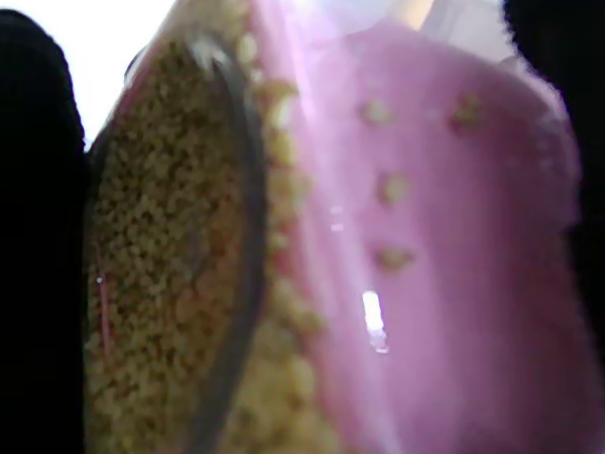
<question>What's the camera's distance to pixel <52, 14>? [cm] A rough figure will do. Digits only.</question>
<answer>44</answer>
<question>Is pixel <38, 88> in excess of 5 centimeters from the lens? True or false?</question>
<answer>true</answer>
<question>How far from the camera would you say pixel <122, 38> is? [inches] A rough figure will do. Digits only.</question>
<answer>18</answer>
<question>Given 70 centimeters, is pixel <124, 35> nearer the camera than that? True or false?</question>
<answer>true</answer>
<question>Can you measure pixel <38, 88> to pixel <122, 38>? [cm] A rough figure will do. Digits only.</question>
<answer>42</answer>
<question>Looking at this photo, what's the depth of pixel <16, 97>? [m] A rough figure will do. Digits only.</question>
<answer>0.08</answer>
